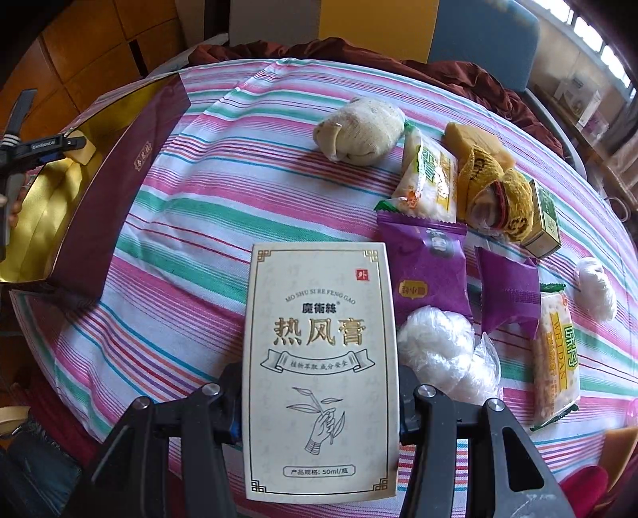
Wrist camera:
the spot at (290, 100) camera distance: 24.2 cm.
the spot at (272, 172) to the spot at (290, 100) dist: 13.3 cm.
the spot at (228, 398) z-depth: 7.4 cm.
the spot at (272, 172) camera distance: 19.1 cm.
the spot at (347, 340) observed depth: 8.2 cm.
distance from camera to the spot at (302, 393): 7.3 cm.
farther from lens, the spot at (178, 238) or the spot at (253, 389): The spot at (178, 238).
